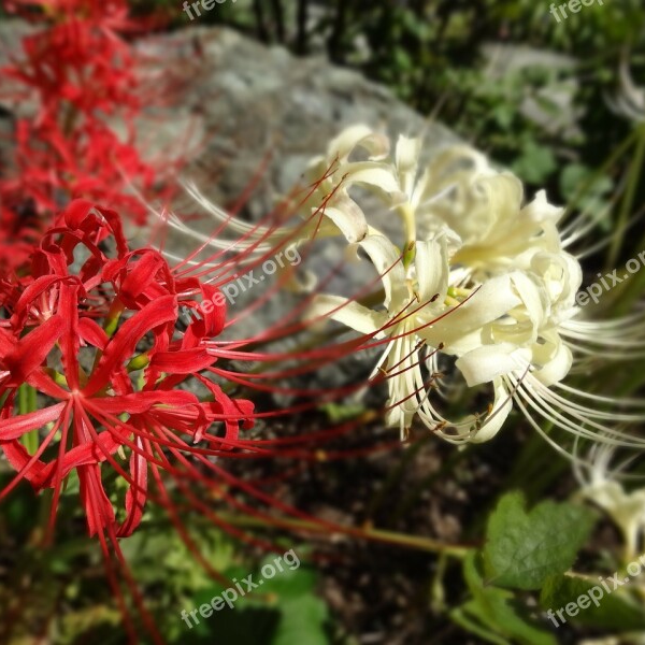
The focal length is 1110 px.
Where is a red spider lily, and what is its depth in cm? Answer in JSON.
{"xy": [74, 168], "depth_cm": 62.2}
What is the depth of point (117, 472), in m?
0.37
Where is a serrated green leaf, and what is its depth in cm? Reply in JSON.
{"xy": [533, 541], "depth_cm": 39.5}
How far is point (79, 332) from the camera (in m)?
0.35
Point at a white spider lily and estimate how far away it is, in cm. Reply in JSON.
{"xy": [472, 291], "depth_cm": 38.2}
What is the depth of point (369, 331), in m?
0.39
